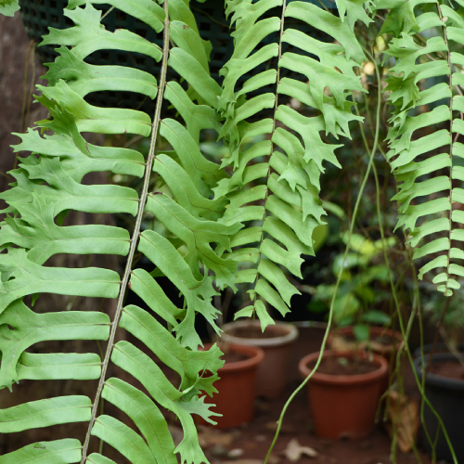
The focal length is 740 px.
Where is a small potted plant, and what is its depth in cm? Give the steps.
Position in the image: (359, 301)
Edges: (354, 234), (362, 348)
Apparent span = √((362 − 354)² + (348 − 234)²) = 114 px
Physical span ≈ 27.7 cm
Distance from the camera = focal length × physical span / apparent span = 740 × 27.7 / 114 = 179.8 cm
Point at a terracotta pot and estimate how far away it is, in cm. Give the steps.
Position in the image: (344, 397)
Edges: (337, 437), (351, 351)
Apparent span = √((351 − 337)² + (437 − 351)²) = 87 px
Physical span ≈ 19.2 cm
Distance from the camera = focal length × physical span / apparent span = 740 × 19.2 / 87 = 163.3 cm
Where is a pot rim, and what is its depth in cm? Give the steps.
Position in the image: (343, 377)
Edges: (298, 367), (387, 369)
Apparent span = √((387 − 298)² + (369 − 367)²) = 89 px
Physical span ≈ 19.4 cm
Distance from the camera = focal length × physical span / apparent span = 740 × 19.4 / 89 = 161.3 cm
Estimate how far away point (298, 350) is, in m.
2.137
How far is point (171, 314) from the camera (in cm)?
81.6
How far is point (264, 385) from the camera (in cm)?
186.7
